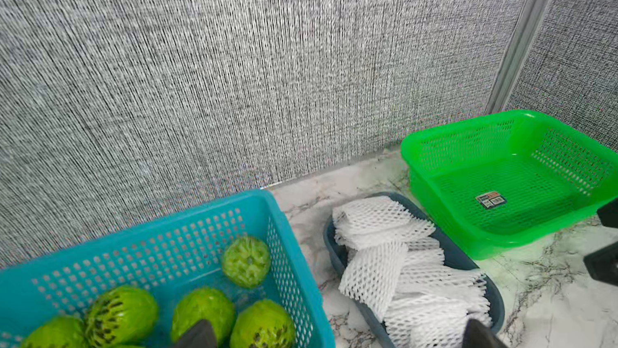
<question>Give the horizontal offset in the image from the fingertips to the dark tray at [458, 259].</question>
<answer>18.1cm right</answer>
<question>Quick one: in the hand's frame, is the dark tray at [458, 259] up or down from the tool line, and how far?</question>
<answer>18.9cm down</answer>
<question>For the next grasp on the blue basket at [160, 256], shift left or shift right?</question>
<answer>left</answer>
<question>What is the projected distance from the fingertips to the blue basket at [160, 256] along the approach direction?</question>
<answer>23.6cm</answer>
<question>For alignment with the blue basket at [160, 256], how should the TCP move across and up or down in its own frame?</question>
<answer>24.2cm left / 18.1cm down</answer>
